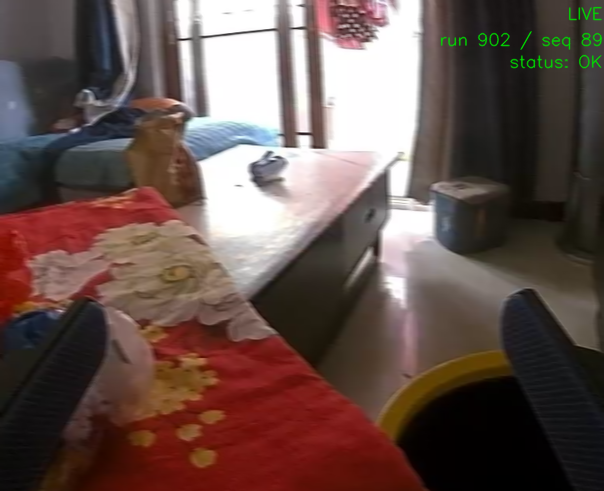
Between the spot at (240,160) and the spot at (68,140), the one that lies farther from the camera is the spot at (68,140).
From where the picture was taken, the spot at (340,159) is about 1.73 m away.
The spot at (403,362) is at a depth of 1.30 m.
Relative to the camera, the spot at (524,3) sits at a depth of 1.72 m.
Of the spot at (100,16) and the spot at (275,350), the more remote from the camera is the spot at (100,16).
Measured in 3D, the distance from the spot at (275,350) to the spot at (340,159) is 1.40 m.
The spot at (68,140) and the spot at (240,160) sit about 1.11 m from each other.
